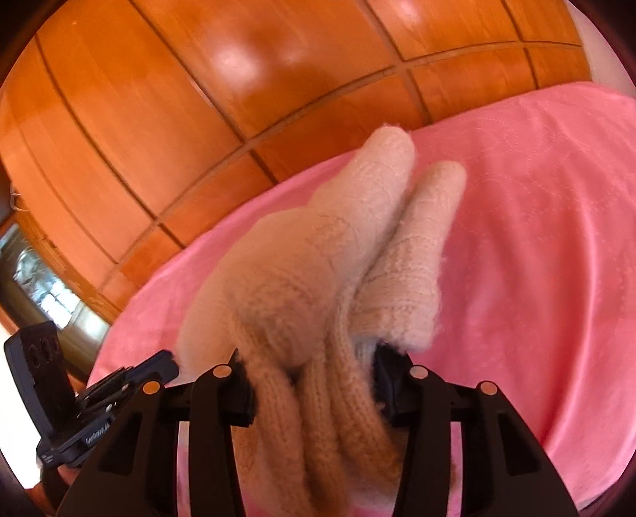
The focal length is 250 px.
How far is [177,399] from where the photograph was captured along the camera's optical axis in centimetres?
6.9

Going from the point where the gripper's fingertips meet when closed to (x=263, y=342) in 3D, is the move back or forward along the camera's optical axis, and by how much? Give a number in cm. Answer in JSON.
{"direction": "back", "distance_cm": 3.5}

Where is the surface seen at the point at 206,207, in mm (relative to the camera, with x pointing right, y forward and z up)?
(-297, 614, 156)

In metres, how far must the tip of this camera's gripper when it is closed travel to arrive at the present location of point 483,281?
0.140

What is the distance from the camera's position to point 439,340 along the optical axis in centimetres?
15.3

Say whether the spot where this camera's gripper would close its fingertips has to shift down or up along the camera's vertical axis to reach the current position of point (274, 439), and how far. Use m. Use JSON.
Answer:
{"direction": "down", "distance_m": 0.030}

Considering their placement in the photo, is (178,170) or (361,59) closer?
(361,59)

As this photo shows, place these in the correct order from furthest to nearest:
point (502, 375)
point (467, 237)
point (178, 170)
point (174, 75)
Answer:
point (178, 170)
point (174, 75)
point (467, 237)
point (502, 375)

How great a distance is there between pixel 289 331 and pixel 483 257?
0.182m

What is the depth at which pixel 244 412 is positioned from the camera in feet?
0.221

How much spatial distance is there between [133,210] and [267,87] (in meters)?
0.554

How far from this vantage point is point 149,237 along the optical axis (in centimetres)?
67.8

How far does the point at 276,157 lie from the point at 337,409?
0.554m

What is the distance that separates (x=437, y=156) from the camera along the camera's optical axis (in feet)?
1.048

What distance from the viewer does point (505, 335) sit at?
12.6 centimetres

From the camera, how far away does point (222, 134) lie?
486 mm

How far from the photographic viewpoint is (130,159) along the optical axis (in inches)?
19.38

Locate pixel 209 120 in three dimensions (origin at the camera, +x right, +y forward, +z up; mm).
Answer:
(-244, 459, 332)

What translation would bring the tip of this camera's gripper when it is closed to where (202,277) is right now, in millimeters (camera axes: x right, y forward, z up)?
(-216, 305, 11)

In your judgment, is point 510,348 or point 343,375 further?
point 510,348

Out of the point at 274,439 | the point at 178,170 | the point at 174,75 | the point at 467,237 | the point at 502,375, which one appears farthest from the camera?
the point at 178,170

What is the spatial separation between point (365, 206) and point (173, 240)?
0.740m

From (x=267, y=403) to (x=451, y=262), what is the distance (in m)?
0.187

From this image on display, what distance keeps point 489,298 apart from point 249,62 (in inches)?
22.31

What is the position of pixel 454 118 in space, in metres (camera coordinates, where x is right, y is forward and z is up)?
(0.280, 0.373, 0.295)

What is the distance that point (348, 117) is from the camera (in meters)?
0.465

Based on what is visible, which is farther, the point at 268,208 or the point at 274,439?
the point at 268,208
